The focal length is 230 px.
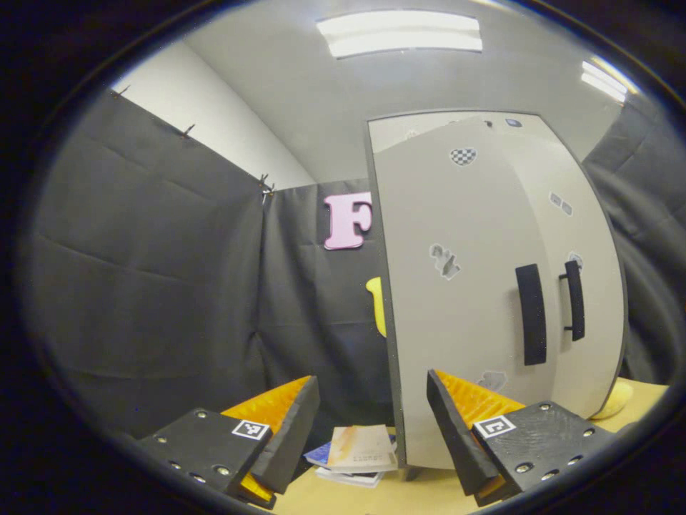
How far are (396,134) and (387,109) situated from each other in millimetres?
1966

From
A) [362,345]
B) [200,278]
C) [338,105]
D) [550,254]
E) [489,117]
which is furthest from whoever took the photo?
[338,105]

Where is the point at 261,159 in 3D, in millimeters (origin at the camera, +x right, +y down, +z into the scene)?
(-797, -1054, 1914)

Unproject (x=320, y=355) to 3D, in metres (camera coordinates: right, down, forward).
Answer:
(-0.105, 0.475, 0.901)

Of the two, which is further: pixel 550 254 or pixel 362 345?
pixel 362 345

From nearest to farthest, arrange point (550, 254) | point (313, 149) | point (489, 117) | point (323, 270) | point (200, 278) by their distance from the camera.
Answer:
point (550, 254), point (489, 117), point (200, 278), point (323, 270), point (313, 149)

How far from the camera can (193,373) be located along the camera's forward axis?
1.934 feet

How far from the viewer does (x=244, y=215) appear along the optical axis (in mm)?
1097

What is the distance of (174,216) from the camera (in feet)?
2.309

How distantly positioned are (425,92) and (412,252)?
225.5 cm

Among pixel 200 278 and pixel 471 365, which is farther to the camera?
pixel 200 278

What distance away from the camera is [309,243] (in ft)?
3.662

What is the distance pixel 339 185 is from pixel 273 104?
5.083 ft

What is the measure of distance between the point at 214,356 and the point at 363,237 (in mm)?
893

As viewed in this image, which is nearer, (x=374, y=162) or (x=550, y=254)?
(x=550, y=254)

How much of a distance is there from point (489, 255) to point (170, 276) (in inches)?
36.45

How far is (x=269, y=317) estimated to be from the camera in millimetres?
990

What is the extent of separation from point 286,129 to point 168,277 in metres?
2.297

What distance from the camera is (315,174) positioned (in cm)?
306.6

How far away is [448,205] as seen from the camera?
14.71 inches

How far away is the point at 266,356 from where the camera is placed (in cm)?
92.6

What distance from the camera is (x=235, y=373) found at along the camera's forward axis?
0.760m

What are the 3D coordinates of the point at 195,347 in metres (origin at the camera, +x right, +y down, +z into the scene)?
(-0.552, 0.367, 0.648)
